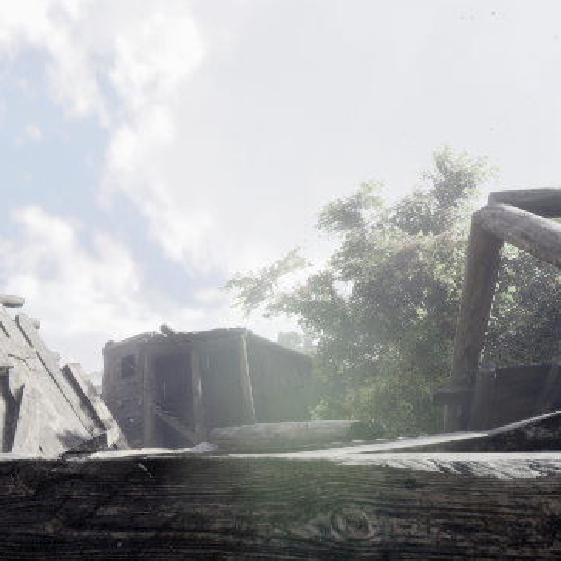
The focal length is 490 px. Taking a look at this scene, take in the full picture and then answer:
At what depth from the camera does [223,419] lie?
80.5 ft

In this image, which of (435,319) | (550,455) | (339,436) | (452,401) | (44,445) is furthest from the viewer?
(435,319)

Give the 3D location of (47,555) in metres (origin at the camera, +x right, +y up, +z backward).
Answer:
(-0.86, -0.99, -1.85)

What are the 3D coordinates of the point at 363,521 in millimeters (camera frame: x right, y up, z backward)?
(276, -830, -1892)

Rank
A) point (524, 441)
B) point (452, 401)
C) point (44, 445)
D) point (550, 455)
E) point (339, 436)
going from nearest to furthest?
point (550, 455) < point (524, 441) < point (44, 445) < point (339, 436) < point (452, 401)

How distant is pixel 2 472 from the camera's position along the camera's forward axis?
1948 millimetres

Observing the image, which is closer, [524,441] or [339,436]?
[524,441]

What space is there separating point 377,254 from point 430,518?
978 cm

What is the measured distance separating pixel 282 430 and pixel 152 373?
15663mm

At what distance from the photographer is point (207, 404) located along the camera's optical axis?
24.7 m

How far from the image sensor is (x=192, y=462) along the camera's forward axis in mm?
1982

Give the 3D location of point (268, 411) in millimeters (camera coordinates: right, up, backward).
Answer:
(-747, -6122, -24551)

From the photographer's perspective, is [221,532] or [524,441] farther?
[524,441]

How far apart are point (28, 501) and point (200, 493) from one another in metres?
0.66

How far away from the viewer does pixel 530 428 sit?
367 cm

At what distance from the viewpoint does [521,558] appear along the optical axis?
1.84 m

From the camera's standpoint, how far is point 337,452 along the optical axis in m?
3.26

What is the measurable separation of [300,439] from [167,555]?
6.89 m

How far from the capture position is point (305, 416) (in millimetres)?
24337

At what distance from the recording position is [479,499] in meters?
1.90

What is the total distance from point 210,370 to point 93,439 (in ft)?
72.3

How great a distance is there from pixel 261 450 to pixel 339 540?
8.39 feet

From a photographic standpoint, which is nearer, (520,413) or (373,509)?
(373,509)
